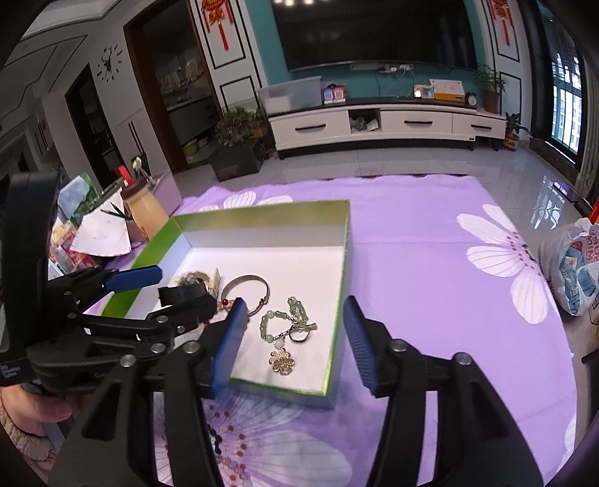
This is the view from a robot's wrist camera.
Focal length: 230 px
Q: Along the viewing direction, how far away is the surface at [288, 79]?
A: 1602 millimetres
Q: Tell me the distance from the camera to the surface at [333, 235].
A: 293 millimetres
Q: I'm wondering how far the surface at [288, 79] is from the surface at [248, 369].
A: 2070 millimetres
